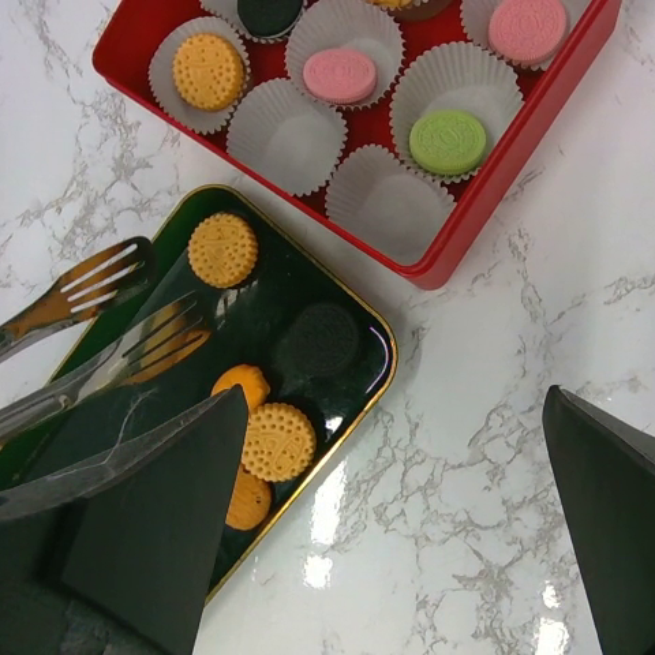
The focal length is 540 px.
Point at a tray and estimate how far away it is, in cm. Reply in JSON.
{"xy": [254, 314], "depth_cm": 34.7}
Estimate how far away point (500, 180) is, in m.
0.287
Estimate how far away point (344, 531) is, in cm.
32.8
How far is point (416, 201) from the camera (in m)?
0.319
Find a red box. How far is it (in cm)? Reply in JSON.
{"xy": [142, 23], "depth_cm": 33.0}
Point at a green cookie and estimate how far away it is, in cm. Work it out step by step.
Pixel: (448, 139)
Edges: (410, 142), (486, 142)
Span in pixels = 486 − 410 = 76 px
True span ≈ 4.4 cm
Depth = focal length × true span ÷ span in pixels = 540 × 4.4 ÷ 76 = 31.3 cm
